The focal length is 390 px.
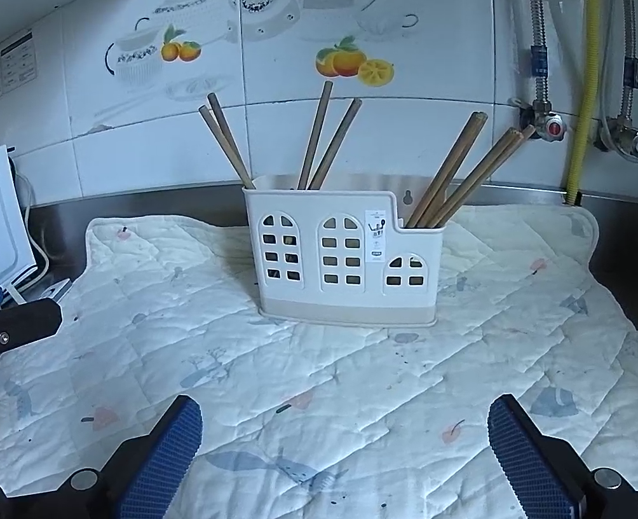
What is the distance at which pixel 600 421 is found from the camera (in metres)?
0.236

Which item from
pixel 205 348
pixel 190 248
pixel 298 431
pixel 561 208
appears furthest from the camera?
pixel 190 248

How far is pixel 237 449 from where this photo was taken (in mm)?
260

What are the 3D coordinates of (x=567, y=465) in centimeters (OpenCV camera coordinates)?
(5.1, 4.2, 6.1)

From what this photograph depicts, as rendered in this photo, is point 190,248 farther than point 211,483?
Yes

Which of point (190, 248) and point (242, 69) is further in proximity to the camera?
point (190, 248)

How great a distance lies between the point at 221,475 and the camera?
0.781 ft

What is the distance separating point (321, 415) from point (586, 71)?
512 millimetres

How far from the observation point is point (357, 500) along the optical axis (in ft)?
0.704

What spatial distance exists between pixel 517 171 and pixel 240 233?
1.273 feet

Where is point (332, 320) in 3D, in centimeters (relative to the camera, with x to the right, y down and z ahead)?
(1.4, 6.3, 40.4)

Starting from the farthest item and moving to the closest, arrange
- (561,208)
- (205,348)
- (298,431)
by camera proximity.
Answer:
(561,208) → (205,348) → (298,431)

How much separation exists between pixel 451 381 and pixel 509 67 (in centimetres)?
39.7

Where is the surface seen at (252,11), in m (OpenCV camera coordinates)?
(-0.093, -0.333, 0.444)

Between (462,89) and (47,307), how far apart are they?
493 millimetres

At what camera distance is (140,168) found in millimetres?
564

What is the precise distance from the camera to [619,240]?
454mm

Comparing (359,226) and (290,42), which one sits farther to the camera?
(290,42)

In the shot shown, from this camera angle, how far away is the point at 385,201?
342 mm

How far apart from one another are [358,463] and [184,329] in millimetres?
248

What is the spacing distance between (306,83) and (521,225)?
33.9 cm

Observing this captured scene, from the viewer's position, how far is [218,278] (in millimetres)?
513

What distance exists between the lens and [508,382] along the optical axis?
0.298 metres
